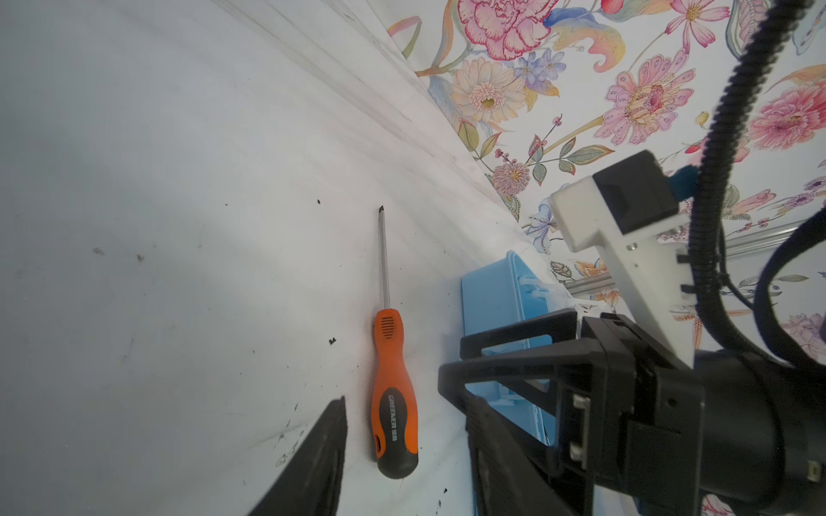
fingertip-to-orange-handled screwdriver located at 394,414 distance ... 10.5 cm.
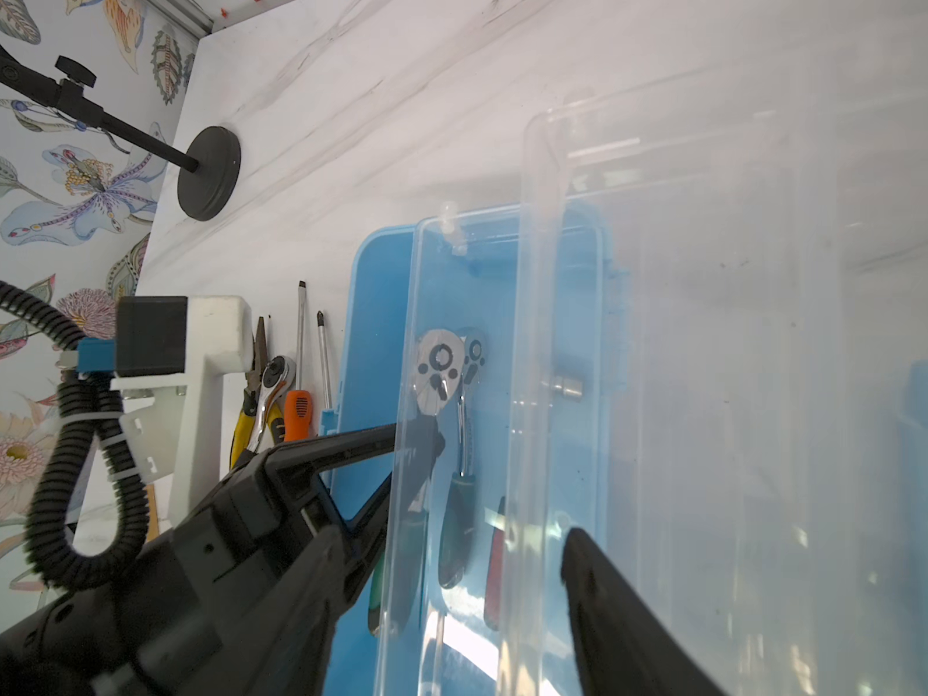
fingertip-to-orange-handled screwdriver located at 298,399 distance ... 27.8 cm.
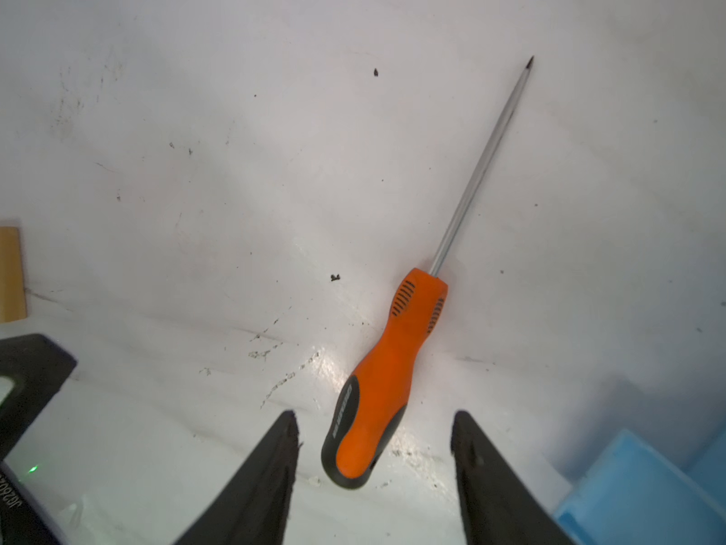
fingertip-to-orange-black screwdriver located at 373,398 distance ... 4.0 cm.
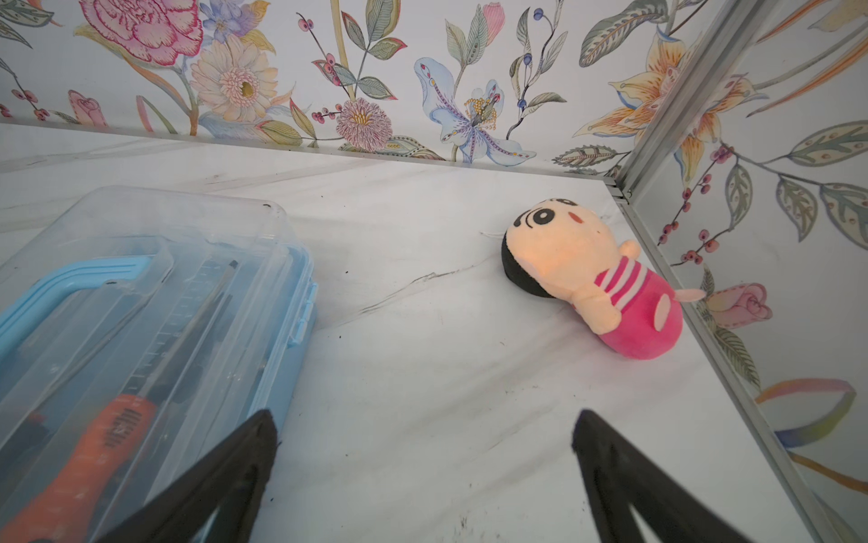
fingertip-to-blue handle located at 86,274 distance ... 21.0 cm.
